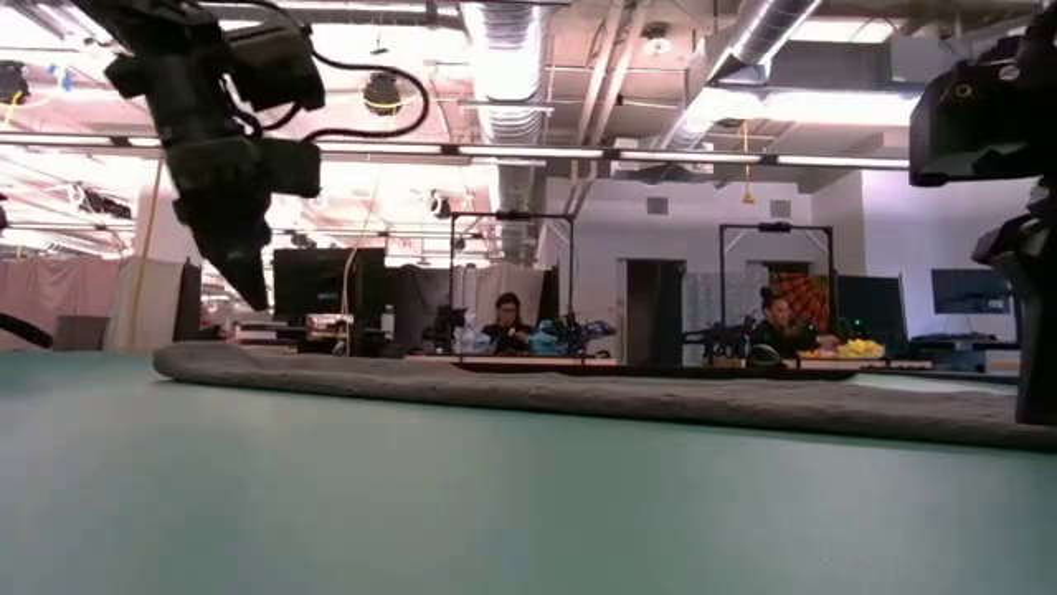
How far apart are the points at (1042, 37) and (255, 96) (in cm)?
48.7
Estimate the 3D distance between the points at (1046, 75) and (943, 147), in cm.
3.4
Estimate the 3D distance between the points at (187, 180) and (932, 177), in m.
0.470
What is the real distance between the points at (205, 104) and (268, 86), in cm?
5.0
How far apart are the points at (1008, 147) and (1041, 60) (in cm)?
3.5
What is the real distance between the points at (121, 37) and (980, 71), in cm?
56.6
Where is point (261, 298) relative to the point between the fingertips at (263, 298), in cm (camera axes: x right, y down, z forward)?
-0.8, 0.0, 1.4
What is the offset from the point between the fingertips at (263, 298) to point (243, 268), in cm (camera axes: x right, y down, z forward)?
-0.3, -2.3, -2.4
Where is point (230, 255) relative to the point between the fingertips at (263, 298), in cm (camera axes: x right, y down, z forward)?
-1.1, -3.2, -2.9
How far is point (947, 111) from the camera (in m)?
0.201
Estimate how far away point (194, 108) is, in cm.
41.9
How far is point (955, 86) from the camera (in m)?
0.190
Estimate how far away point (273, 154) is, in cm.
44.0
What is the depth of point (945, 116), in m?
0.201
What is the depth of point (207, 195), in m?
0.389
